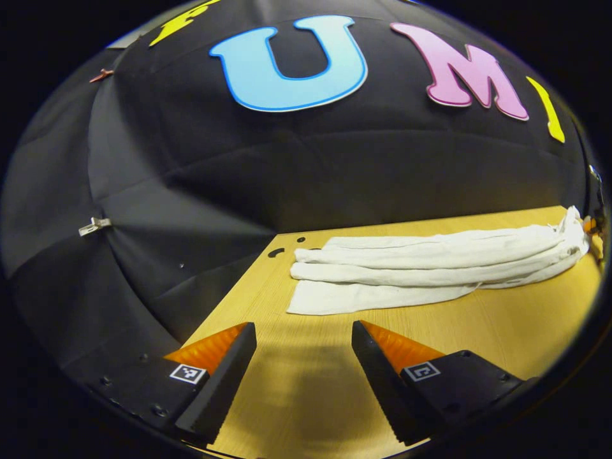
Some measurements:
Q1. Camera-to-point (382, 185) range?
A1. 42.1 centimetres

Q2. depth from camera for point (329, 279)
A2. 32.6 centimetres

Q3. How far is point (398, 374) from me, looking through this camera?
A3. 6.6 centimetres

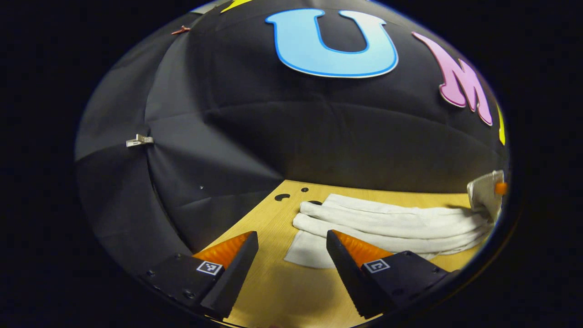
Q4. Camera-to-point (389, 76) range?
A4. 19.5 centimetres

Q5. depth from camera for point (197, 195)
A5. 42.4 centimetres

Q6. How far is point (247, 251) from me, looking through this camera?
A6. 10.4 centimetres

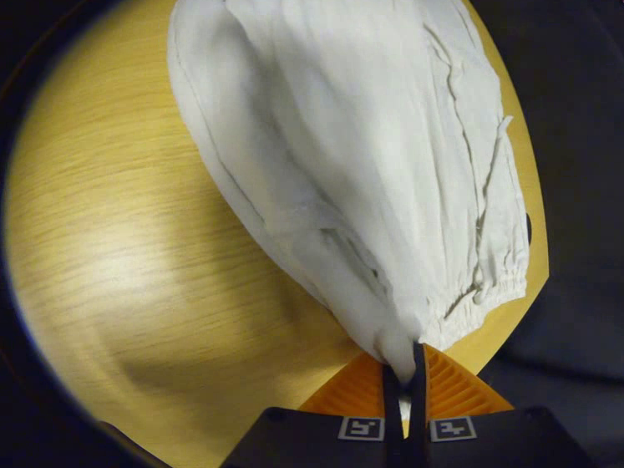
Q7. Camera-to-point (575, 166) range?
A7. 25.3 centimetres

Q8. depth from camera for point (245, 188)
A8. 11.3 centimetres

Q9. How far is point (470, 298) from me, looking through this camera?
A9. 17.6 centimetres

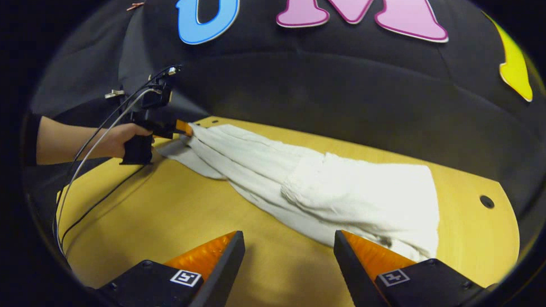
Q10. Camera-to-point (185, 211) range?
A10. 25.3 centimetres

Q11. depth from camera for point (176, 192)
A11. 29.4 centimetres

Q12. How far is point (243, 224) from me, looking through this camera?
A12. 23.1 centimetres

